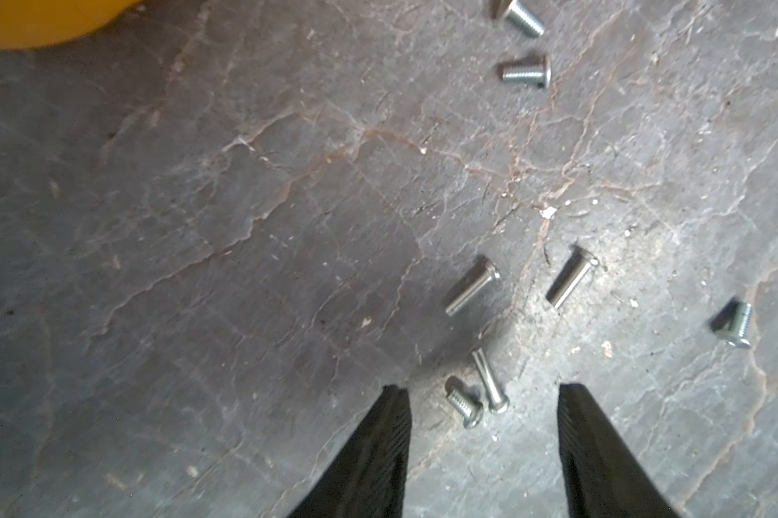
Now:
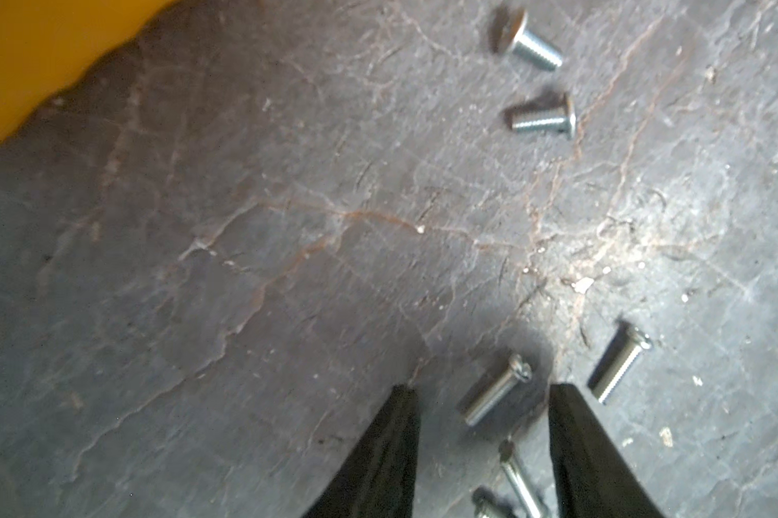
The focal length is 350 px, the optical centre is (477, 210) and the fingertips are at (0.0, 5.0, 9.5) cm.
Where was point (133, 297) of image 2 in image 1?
[179, 177]
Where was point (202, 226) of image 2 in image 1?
[245, 125]
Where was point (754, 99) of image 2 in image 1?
[686, 82]
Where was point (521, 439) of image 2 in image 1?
[489, 337]
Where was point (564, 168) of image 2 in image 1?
[540, 116]
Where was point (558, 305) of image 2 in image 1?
[527, 227]
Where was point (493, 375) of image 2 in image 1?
[471, 278]
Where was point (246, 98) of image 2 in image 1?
[294, 27]
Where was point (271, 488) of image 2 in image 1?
[275, 359]
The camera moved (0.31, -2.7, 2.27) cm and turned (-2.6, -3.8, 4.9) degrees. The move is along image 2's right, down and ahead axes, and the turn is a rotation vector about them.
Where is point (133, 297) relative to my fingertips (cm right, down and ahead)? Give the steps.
In image 1: (179, 177)
Lens distortion: small
Corrected for the turn = (179, 177) rotated by (2.6, 3.8, -4.9) degrees = (214, 186)
Shift in y = 186 - 297 = -111 px
Pixels from centre = 186 - 210 = -24 px
Depth = (focal length · move down - pixels from centre · move ahead) / shift = (350 · (-2.7) - (-24) · 2.27) / (-111) = (-945 - (-54.48)) / (-111) = -890.52 / (-111) = 8.0 cm
Right of the camera = (x - centre x) · depth / focal length = (133 - 477) · 8.0 / 350 = -7.9 cm
Down from the camera = (y - centre y) · depth / focal length = (297 - 210) · 8.0 / 350 = 2.0 cm
From the fingertips = (right, down, depth) - fingertips = (-7.9, 2.0, 8.0) - (0.0, 5.0, 9.5) = (-7.9, -3.0, -1.5) cm
Between the fingers? no
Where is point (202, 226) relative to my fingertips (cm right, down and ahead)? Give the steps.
In image 1: (245, 125)
Lens distortion: small
Corrected for the turn = (245, 125) rotated by (2.6, 3.8, -4.9) degrees = (268, 131)
Shift in y = 131 - 226 = -95 px
Pixels from centre = 131 - 210 = -79 px
Depth = (focal length · move down - pixels from centre · move ahead) / shift = (350 · (-2.7) - (-79) · 2.27) / (-95) = (-945 - (-179.33)) / (-95) = -765.67 / (-95) = 8.1 cm
Right of the camera = (x - centre x) · depth / focal length = (202 - 477) · 8.1 / 350 = -6.4 cm
Down from the camera = (y - centre y) · depth / focal length = (226 - 210) · 8.1 / 350 = 0.4 cm
From the fingertips = (right, down, depth) - fingertips = (-6.4, 0.4, 8.1) - (0.0, 5.0, 9.5) = (-6.4, -4.6, -1.4) cm
Between the fingers? no
